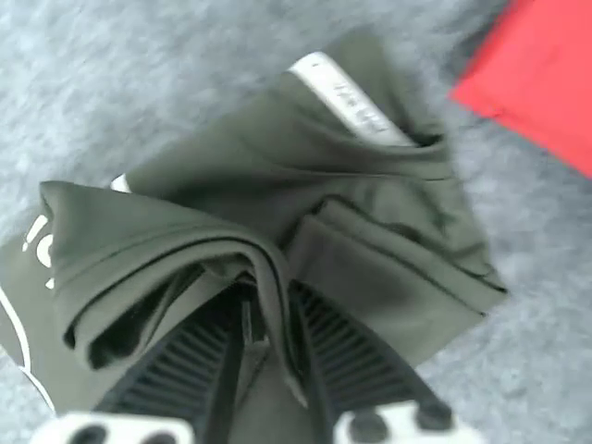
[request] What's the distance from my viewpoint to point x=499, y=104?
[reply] Depth: 14.8 cm.
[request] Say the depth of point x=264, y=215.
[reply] 16.0 cm, roughly.
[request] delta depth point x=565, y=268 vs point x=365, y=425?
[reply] About 11.3 cm further away.
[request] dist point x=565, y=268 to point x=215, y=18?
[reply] About 18.7 cm apart.
